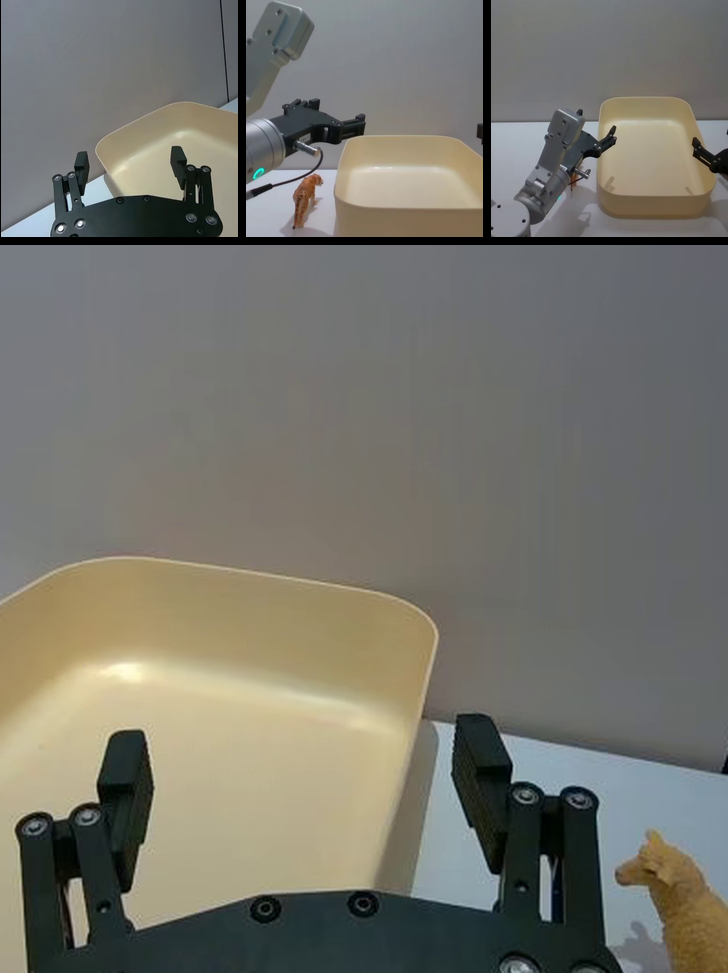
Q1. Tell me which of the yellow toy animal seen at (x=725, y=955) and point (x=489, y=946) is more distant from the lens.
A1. The yellow toy animal seen at (x=725, y=955).

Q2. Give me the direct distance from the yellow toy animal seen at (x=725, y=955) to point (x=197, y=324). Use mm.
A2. ~361 millimetres.

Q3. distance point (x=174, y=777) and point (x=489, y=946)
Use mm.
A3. ~309 millimetres.

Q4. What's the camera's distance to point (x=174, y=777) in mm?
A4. ~390 millimetres.

